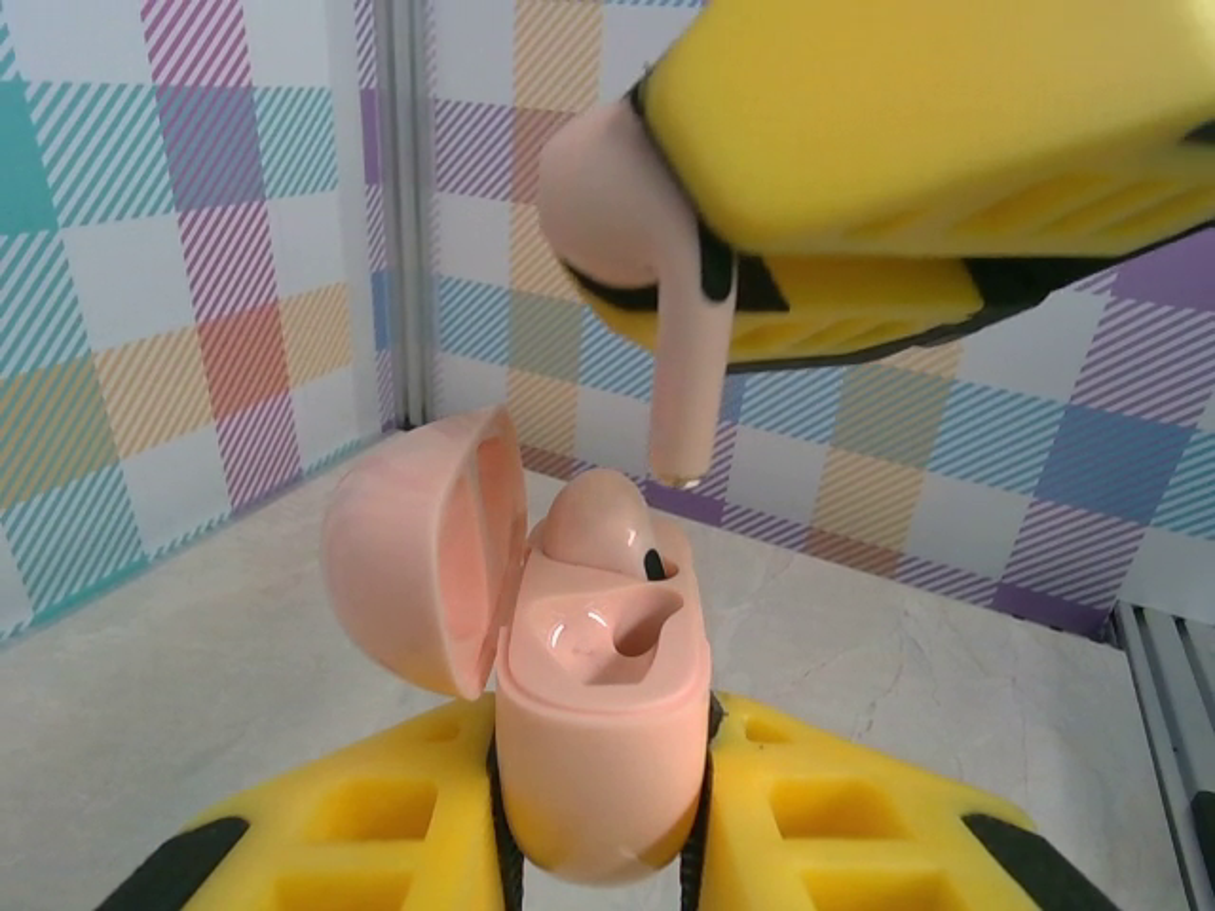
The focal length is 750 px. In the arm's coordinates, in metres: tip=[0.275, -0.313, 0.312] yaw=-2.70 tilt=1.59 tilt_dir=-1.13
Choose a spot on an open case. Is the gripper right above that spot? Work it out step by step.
Open case: pixel (598, 722)
Where the gripper would land: (603, 740)
Offset right in the picture ≈ -0.002 m
Offset up in the picture ≈ -0.020 m (measured parallel to the ground, though from here the point appears above the landing spot)
Picture right, in the arm's axes = (cos(yaw), sin(yaw)) = (cos(-2.70), sin(-2.70)) = (-0.904, -0.427)
Picture up, in the arm's axes = (-sin(yaw), cos(yaw)) = (0.427, -0.904)
Move = offset right × picture right + offset up × picture up = -0.002 × (-0.904, -0.427) + (-0.020) × (0.427, -0.904) = (-0.007, 0.019) m
Target = tip + move = (0.275, -0.313) + (-0.007, 0.019) = (0.268, -0.294) m
Distance to move = √((-0.007)² + 0.019²) = 0.02025 m
Lined up (within 0.02 m)? 0.02025 ≥ 0.02, so no
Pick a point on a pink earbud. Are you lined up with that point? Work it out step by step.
Pink earbud: pixel (686, 352)
Where the gripper would land: (603, 740)
Offset right in the picture ≈ 0.004 m
Offset up in the picture ≈ -0.008 m (measured parallel to the ground, though from here the point appears above the landing spot)
Picture right, in the arm's axes = (cos(yaw), sin(yaw)) = (cos(-2.70), sin(-2.70)) = (-0.904, -0.427)
Picture up, in the arm's axes = (-sin(yaw), cos(yaw)) = (0.427, -0.904)
Move = offset right × picture right + offset up × picture up = 0.004 × (-0.904, -0.427) + (-0.008) × (0.427, -0.904) = (-0.007, 0.006) m
Target = tip + move = (0.275, -0.313) + (-0.007, 0.006) = (0.268, -0.307) m
Distance to move = √((-0.007)² + 0.006²) = 0.009 m
Lined up (within 0.02 m)? 0.009 < 0.02, so yes
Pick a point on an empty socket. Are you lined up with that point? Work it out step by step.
Empty socket: pixel (636, 636)
Where the gripper would land: (603, 740)
Offset right in the picture ≈ 0.003 m
Offset up in the picture ≈ -0.004 m
Picture right, in the arm's axes = (cos(yaw), sin(yaw)) = (cos(-2.70), sin(-2.70)) = (-0.904, -0.427)
Picture up, in the arm's axes = (-sin(yaw), cos(yaw)) = (0.427, -0.904)
Move = offset right × picture right + offset up × picture up = 0.003 × (-0.904, -0.427) + (-0.004) × (0.427, -0.904) = (-0.004, 0.002) m
Target = tip + move = (0.275, -0.313) + (-0.004, 0.002) = (0.271, -0.311) m
Distance to move = √((-0.004)² + 0.002²) = 0.004 m
Lined up (within 0.02 m)? 0.004 < 0.02, so yes
